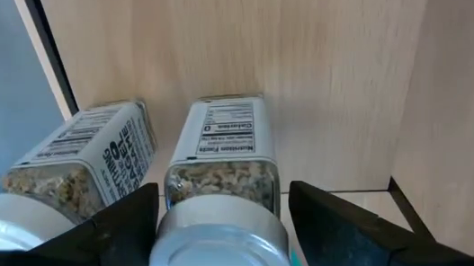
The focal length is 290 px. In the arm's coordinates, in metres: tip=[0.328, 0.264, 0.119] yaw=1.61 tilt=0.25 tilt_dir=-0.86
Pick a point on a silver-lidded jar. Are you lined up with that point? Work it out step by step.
Silver-lidded jar: at (219, 181)
Where the gripper would land: (226, 193)
Error right in the image ≈ -0.003 m
Error up in the image ≈ 0.007 m
Image right, in the arm's axes = (cos(yaw), sin(yaw)) = (cos(1.61), sin(1.61)) = (-0.039, 0.999)
Image up, in the arm's axes = (-sin(yaw), cos(yaw)) = (-0.999, -0.039)
Move = error right × image right + error up × image up = -0.003 × (-0.039, 0.999) + 0.007 × (-0.999, -0.039) = (-0.007, -0.003) m
New position = tip + move = (0.328, 0.264) + (-0.007, -0.003) = (0.321, 0.261) m
Distance to move = √((-0.007)² + (-0.003)²) = 0.008 m
Lined up (within 0.02 m)? 0.008 < 0.02, so yes
